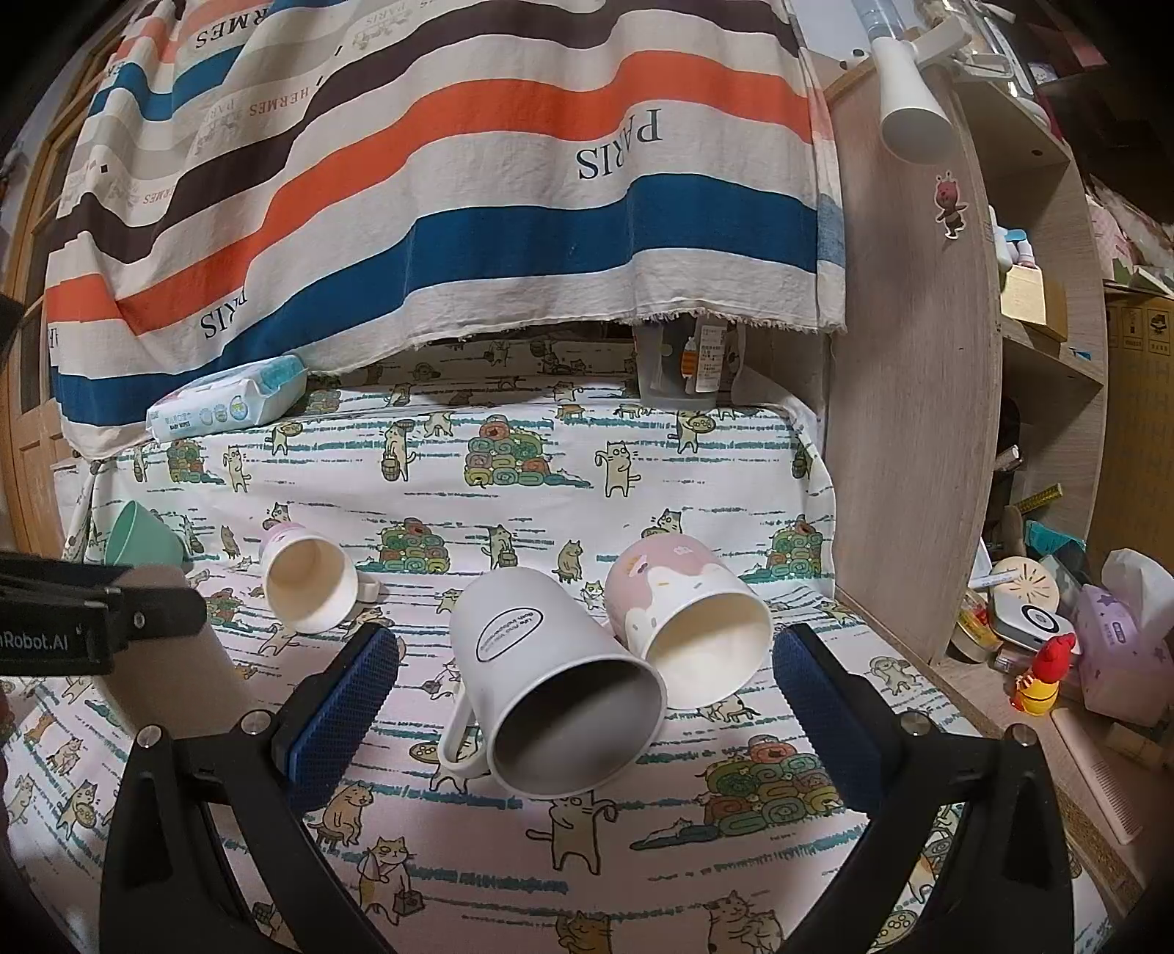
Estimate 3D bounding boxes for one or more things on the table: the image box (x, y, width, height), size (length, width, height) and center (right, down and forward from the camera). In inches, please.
- gray mug: [437, 567, 229, 232]; [4.1, 3.3, 3.2]; [-1.2, 4.0, 7.7] in

